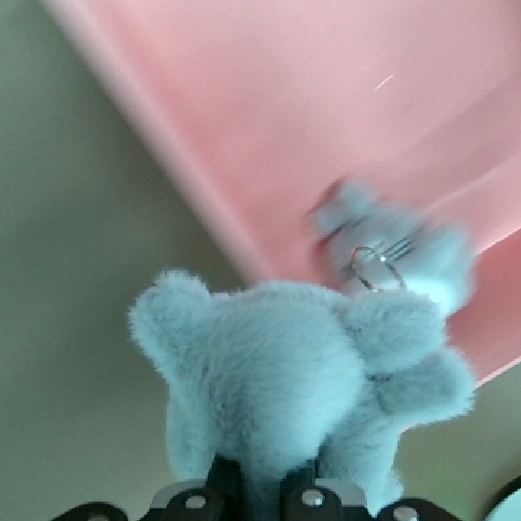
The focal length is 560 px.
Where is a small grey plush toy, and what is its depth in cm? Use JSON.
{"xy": [286, 374], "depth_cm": 13.9}
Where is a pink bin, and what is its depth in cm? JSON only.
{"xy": [488, 61], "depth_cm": 35.3}
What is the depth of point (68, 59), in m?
0.30
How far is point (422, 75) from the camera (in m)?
0.35
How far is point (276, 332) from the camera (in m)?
0.15
